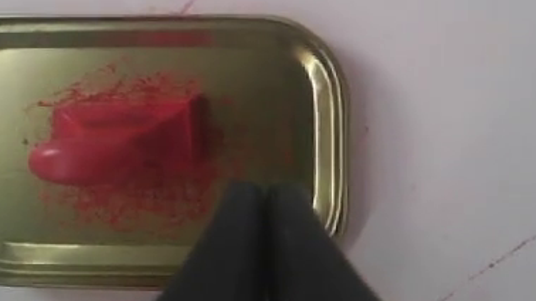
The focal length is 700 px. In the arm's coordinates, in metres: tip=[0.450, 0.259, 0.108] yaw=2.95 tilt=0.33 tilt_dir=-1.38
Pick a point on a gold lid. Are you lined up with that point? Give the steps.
Gold lid: pixel (282, 77)
Going straight down, the gripper lands at: (290, 167)
Error right in the picture ≈ -0.002 m
Error up in the picture ≈ 0.028 m
Picture right, in the arm's axes = (cos(yaw), sin(yaw)) = (cos(2.95), sin(2.95)) = (-0.982, 0.190)
Picture up, in the arm's axes = (-sin(yaw), cos(yaw)) = (-0.190, -0.982)
Move = error right · picture right + error up · picture up = -0.002 · (-0.982, 0.190) + 0.028 · (-0.190, -0.982) = (-0.003, -0.028) m
Target = tip + move = (0.450, 0.259) + (-0.003, -0.028) = (0.447, 0.231) m
Distance to move = √((-0.003)² + (-0.028)²) = 0.028 m
Lined up (within 0.02 m)? 0.028 ≥ 0.02, so no
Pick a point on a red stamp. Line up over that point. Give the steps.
Red stamp: pixel (119, 138)
Going straight down, the gripper lands at: (290, 167)
Error right in the picture ≈ -0.053 m
Error up in the picture ≈ 0.007 m
Picture right, in the arm's axes = (cos(yaw), sin(yaw)) = (cos(2.95), sin(2.95)) = (-0.982, 0.190)
Picture up, in the arm's axes = (-sin(yaw), cos(yaw)) = (-0.190, -0.982)
Move = error right · picture right + error up · picture up = -0.053 · (-0.982, 0.190) + 0.007 · (-0.190, -0.982) = (0.051, -0.017) m
Target = tip + move = (0.450, 0.259) + (0.051, -0.017) = (0.501, 0.242) m
Distance to move = √(0.051² + (-0.017)²) = 0.054 m
Lined up before the move (within 0.02 m)? 0.054 ≥ 0.02, so no
